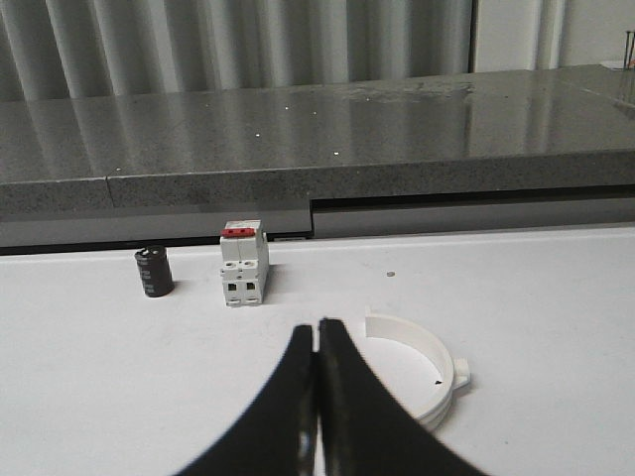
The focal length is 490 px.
Who's farther from the camera here, the spot at <591, 368> or the black cylinder near <154, 272>?

My answer is the black cylinder near <154, 272>.

What's the depth of the spot at <439, 340> in this frame?

The depth is 38.4 cm.

Tell me how far into the scene the spot at <294, 407> sits, measured from the camera.

About 7.8 cm from the camera.

How far away does the spot at <241, 60> sit from the point where this was shot?

It's 108.8 cm away.

Find the distance between the spot at <204, 432> and the camera.

Looks like 34.2 cm.

